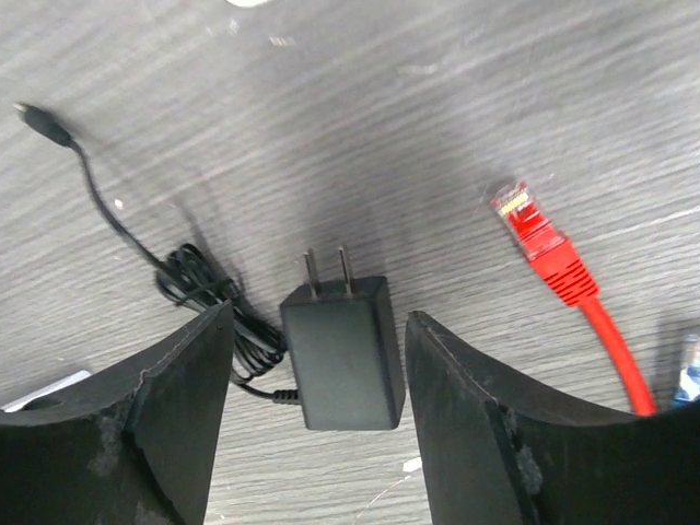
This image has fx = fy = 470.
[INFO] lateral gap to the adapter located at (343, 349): right 0.4 in
